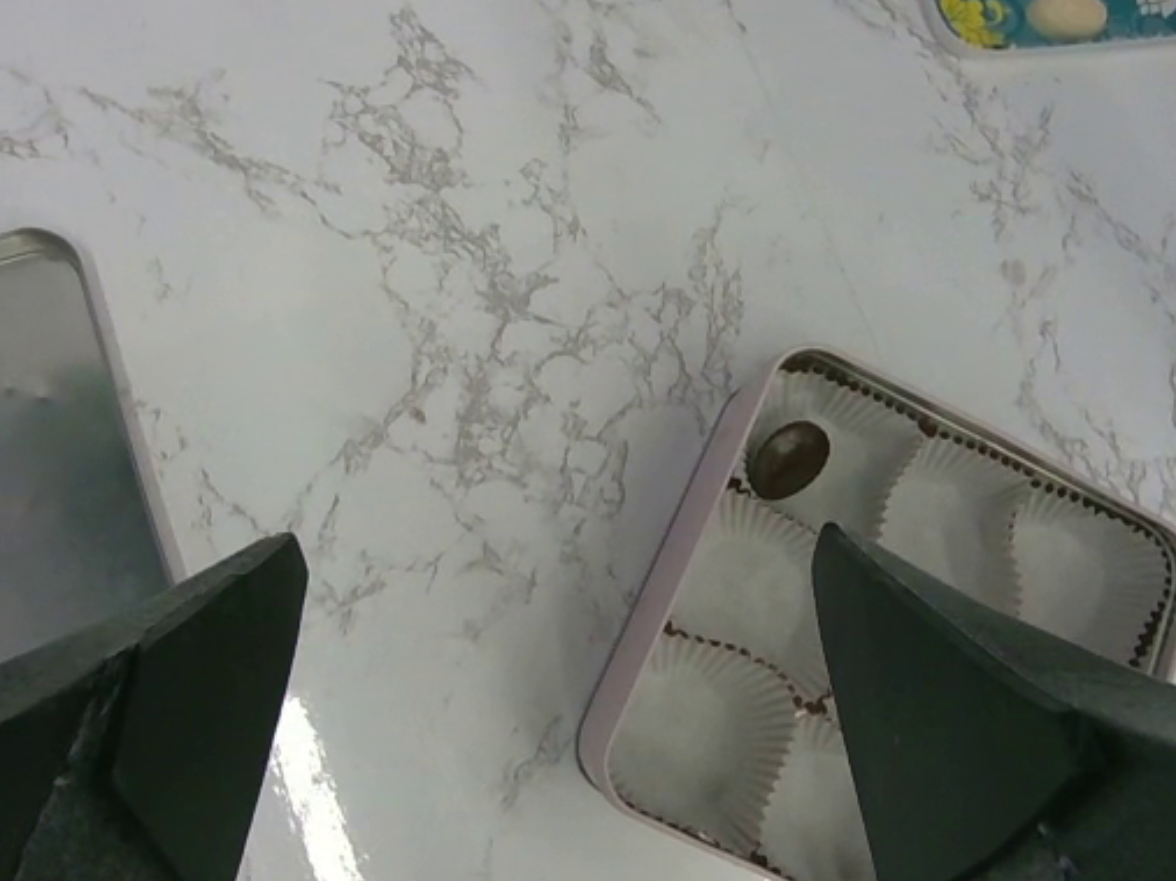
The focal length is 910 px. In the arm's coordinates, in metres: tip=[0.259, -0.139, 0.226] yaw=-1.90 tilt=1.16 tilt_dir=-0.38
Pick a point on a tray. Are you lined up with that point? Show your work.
Tray: pixel (1049, 549)
Going straight down, the gripper lands at: (498, 641)
Offset right in the picture: about 0.220 m
Offset up in the picture: about 0.034 m
Picture right, in the arm's axes = (cos(yaw), sin(yaw)) = (cos(-1.90), sin(-1.90)) = (-0.323, -0.946)
Picture up, in the arm's axes = (-sin(yaw), cos(yaw)) = (0.946, -0.323)
Move = offset right * picture right + offset up * picture up = 0.220 * (-0.323, -0.946) + 0.034 * (0.946, -0.323) = (-0.039, -0.219) m
Goal = tip + move = (0.259, -0.139) + (-0.039, -0.219) = (0.220, -0.358) m
Length of the move = sqrt((-0.039)^2 + (-0.219)^2) = 0.222 m
Lined up (within 0.02 m)? 0.222 >= 0.02, so no
